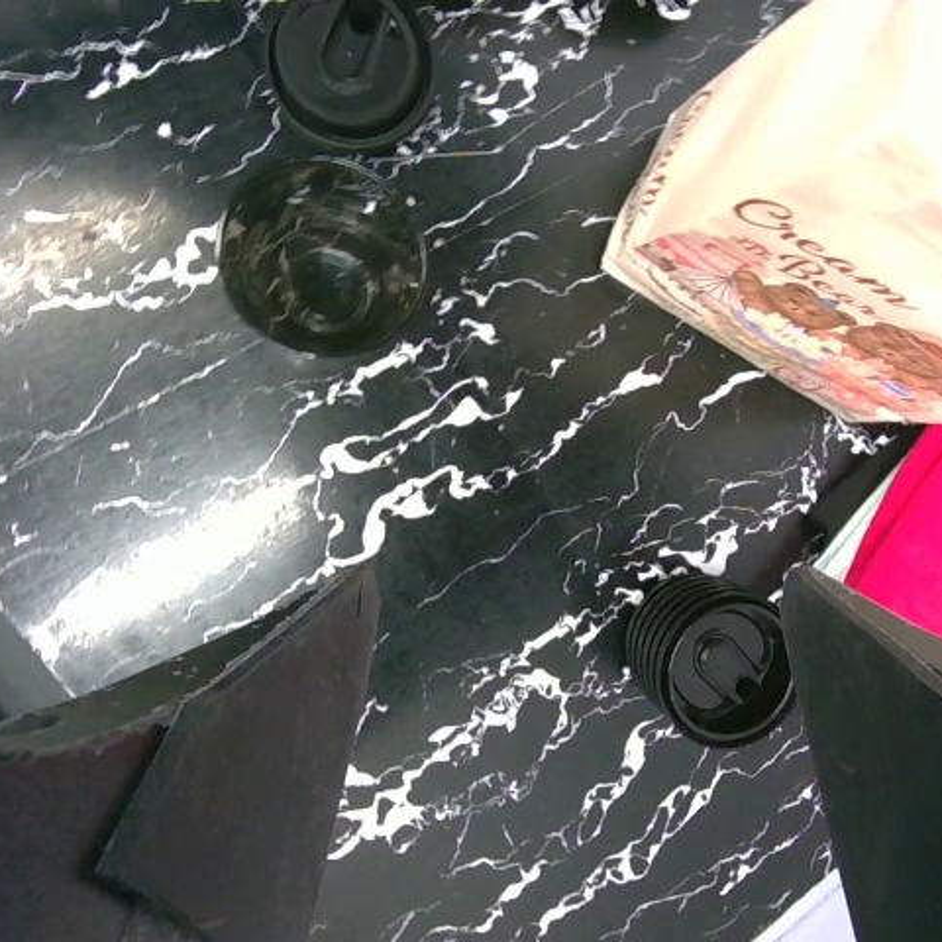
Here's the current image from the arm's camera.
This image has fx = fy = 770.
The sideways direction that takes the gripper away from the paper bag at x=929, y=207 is left.
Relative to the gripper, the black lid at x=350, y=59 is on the left.
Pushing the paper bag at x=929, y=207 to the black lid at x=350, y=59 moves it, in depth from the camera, farther
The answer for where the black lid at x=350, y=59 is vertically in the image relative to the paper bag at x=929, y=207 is up.
